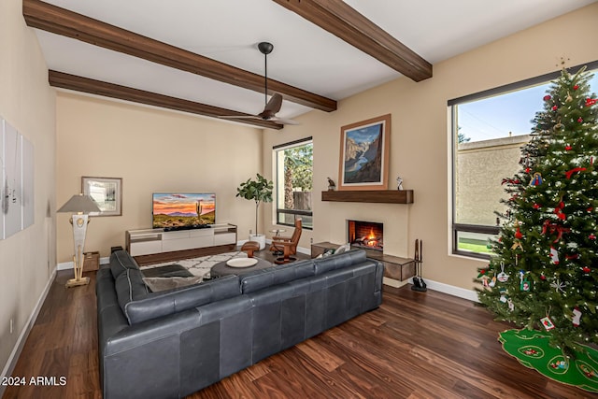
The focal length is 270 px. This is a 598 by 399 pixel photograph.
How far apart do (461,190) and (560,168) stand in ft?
5.59

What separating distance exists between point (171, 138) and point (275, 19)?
428cm

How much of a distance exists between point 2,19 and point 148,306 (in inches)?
94.0

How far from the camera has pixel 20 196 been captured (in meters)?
2.36

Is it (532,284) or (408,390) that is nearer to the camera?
(408,390)

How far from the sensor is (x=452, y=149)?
12.8 feet

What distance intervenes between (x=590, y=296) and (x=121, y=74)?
6060mm

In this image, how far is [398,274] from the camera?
4.07 meters

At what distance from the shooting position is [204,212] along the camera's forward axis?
6473 millimetres

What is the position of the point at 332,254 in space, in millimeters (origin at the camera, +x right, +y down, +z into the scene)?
(404, 672, 3309)

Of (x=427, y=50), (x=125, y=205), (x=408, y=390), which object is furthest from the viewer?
(x=125, y=205)

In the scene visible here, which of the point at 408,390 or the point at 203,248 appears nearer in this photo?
the point at 408,390

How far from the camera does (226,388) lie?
6.61 feet

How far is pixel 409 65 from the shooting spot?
12.0 feet

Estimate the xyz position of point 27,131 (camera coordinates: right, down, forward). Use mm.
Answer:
(-2774, -697, 2775)

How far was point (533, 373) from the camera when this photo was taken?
2.19 m

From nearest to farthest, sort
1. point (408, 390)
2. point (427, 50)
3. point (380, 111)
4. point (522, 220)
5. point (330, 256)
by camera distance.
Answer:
point (408, 390) → point (522, 220) → point (330, 256) → point (427, 50) → point (380, 111)

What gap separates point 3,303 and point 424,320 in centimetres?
382

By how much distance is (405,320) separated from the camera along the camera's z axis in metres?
3.06

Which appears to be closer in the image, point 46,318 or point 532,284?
point 532,284

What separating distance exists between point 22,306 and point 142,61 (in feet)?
10.7

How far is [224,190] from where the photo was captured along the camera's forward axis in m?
7.11

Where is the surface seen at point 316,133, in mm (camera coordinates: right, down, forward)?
(385, -1477, 6047)
